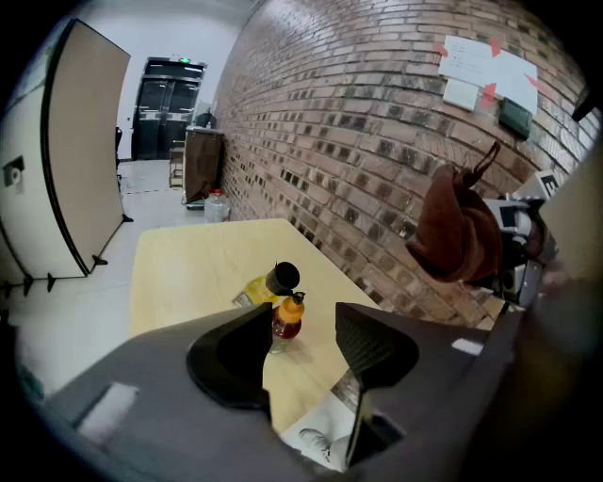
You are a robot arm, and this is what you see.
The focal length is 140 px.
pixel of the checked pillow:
Checked pillow not found
3D dist pixel (286, 228) to pixel (189, 232):
39.5 cm
distance from pixel (409, 132) to the table at (187, 264):
71.2 cm
distance camera to pixel (399, 194):
34.6 cm
